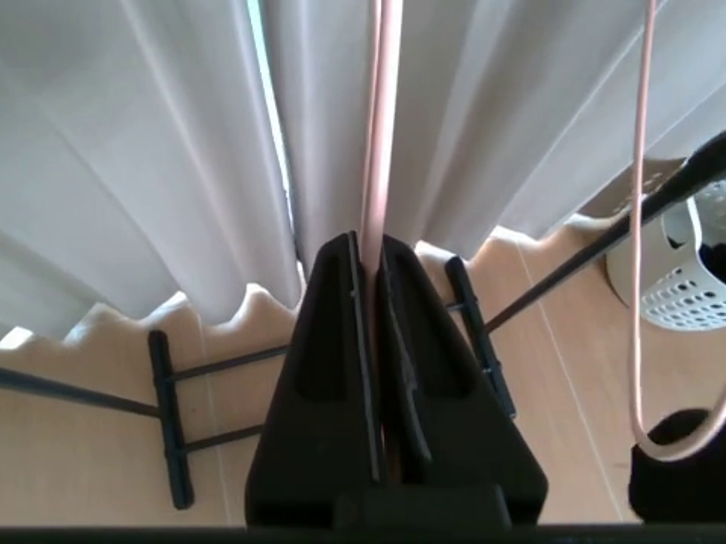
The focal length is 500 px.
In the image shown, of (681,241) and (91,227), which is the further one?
(681,241)

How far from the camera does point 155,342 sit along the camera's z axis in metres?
1.151

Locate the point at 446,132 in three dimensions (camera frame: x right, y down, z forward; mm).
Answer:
(116, -197, 705)

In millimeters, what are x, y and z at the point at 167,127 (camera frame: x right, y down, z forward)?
(-233, -172, 572)

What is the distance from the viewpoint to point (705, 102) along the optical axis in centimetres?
88.1

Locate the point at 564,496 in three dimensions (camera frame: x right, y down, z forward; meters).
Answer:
(0.443, 0.496, 1.119)

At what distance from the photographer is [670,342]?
1.262 metres

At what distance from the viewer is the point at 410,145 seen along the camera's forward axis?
0.718 m

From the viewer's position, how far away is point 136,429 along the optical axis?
110.8 centimetres

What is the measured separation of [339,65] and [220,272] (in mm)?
569

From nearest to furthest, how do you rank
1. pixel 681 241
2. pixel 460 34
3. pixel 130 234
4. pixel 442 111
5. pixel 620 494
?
pixel 460 34, pixel 442 111, pixel 130 234, pixel 681 241, pixel 620 494

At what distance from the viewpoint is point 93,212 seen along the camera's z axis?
684 millimetres

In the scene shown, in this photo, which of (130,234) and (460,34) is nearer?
(460,34)

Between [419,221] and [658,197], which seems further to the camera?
[419,221]

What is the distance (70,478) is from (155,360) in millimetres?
315

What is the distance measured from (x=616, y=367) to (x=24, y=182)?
4.130 ft

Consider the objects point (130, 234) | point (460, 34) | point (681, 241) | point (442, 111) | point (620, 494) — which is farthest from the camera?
point (620, 494)

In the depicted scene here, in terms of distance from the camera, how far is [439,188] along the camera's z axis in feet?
3.306

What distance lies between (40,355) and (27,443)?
205 mm

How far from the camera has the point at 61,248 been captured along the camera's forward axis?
28.64 inches

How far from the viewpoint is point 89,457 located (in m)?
1.082

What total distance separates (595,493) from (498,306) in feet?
1.521

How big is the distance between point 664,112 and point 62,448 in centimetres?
136.6
